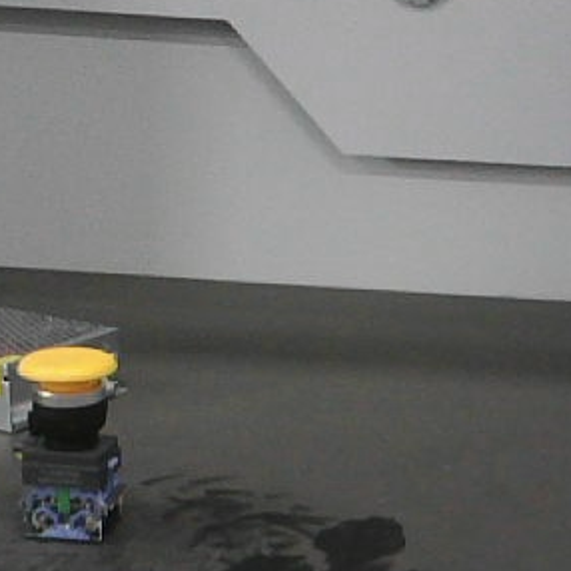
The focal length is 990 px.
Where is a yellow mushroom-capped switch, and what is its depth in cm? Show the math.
Position in the image: (58, 368)
Opposite edges: (18, 370), (116, 370)
Size in the image = 116 − 18 = 98 px
Physical size ≈ 3.8 cm
Distance from the camera = focal length × physical size ÷ size in the image = 990 × 3.8 ÷ 98 = 38.4 cm
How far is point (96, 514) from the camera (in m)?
0.415
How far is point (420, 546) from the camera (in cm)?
43.5
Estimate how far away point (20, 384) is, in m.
0.538
